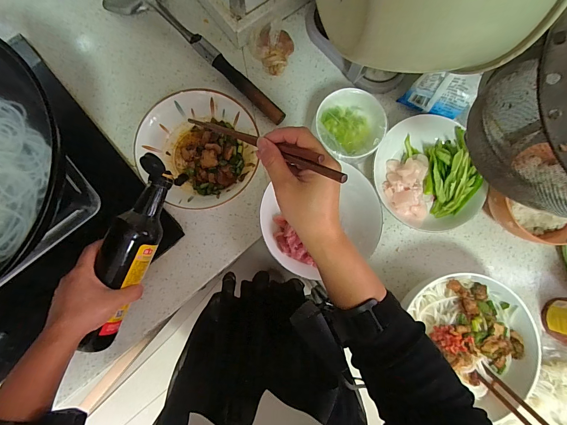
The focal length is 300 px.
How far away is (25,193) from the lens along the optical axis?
0.374 meters

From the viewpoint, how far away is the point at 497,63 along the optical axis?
7.46 inches

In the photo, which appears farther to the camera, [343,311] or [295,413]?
[295,413]

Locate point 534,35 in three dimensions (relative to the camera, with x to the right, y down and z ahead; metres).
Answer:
(0.136, -0.096, 0.164)

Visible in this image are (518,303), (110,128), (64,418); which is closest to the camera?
(64,418)

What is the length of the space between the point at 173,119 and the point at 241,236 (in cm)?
20.6

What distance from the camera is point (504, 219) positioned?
43.6cm

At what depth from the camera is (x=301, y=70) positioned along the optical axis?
20.04 inches

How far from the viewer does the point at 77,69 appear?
490mm

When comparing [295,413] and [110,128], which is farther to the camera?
[110,128]

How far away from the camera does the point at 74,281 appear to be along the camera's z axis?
1.157ft

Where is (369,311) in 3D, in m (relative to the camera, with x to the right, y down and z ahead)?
(0.079, 0.092, 0.279)

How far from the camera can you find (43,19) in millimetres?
502

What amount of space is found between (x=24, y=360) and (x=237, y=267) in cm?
73.0

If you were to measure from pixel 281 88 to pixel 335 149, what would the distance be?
15.1 cm

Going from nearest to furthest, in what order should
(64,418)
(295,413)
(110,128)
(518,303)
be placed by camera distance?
(64,418) < (295,413) < (518,303) < (110,128)

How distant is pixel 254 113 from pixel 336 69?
0.156 metres

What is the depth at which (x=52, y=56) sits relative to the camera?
1.604 ft

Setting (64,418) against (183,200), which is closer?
(64,418)

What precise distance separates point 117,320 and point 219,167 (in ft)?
0.825

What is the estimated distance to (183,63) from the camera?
0.501 metres

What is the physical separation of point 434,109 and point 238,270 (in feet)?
2.494

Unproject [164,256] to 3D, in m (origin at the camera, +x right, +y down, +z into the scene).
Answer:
(-0.184, 0.067, 0.465)
